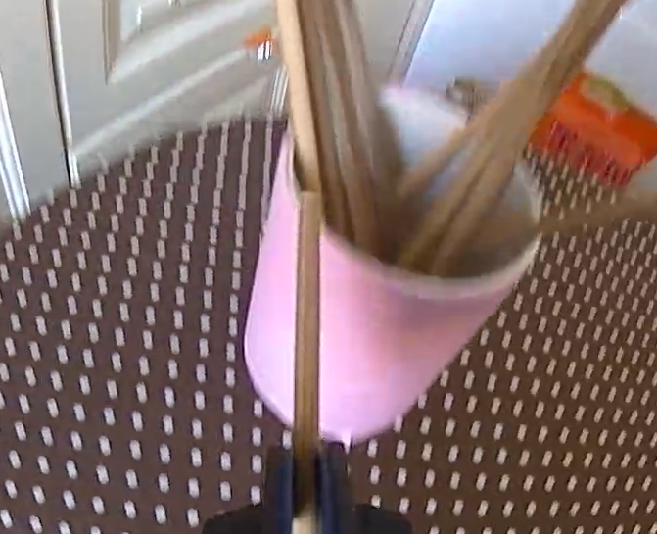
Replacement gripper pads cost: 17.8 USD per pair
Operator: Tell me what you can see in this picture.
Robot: A pink cup full of wooden sticks stands on a brown surface with pale dashes, with a gripper holding another stick in front of it and an orange-red packet behind.
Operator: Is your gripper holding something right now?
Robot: Yes, a thin wooden stick.
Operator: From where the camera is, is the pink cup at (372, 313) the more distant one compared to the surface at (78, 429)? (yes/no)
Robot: no
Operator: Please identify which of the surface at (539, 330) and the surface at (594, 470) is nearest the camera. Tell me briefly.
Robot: The surface at (594, 470), it seems.
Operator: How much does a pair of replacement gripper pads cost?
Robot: 17.8 USD
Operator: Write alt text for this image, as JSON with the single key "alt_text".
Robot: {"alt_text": "A gripper holds a wooden stick in front of a pink cup of similar sticks on a brown, pale-dashed surface."}
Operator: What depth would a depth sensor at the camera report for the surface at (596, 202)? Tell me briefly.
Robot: 38.5 centimetres, roughly.
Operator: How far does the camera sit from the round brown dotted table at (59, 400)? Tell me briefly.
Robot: Depth: 23.7 centimetres.
